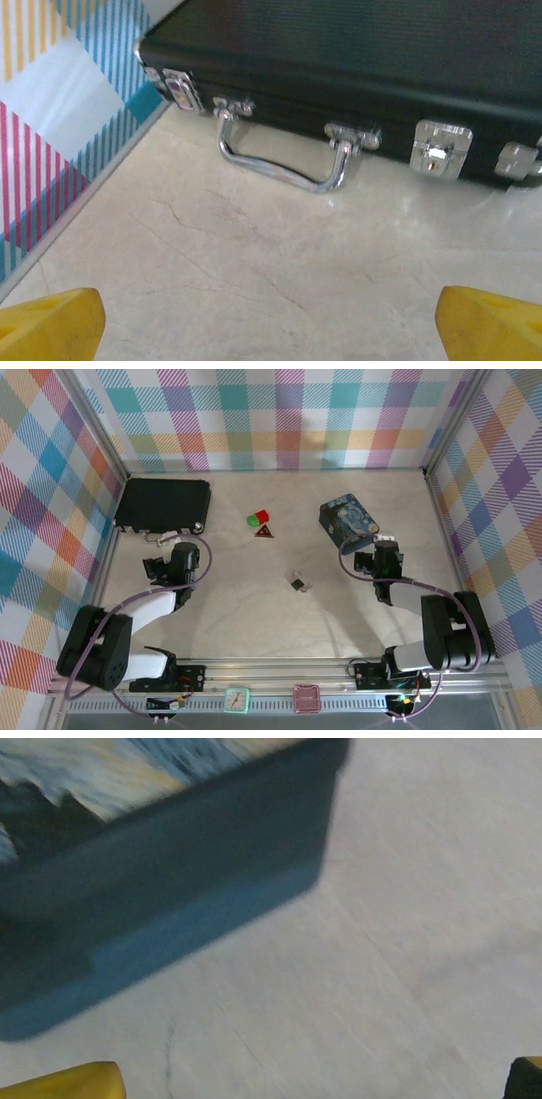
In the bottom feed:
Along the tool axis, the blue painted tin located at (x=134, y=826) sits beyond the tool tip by 1.2cm.
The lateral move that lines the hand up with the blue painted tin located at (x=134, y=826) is 3.5cm to the left.
